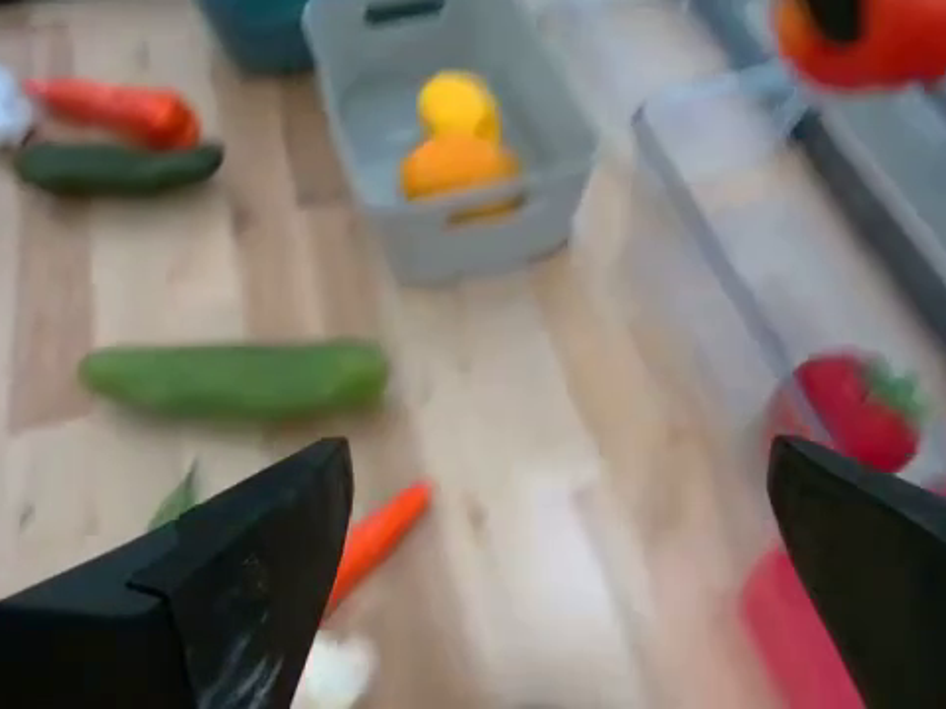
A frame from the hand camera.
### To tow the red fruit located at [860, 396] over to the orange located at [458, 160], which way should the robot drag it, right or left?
Left

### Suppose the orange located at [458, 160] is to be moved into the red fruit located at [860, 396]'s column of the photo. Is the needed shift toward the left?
No

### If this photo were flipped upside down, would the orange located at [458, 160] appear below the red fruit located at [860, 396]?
Yes

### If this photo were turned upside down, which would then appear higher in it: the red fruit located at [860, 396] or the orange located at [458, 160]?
The red fruit

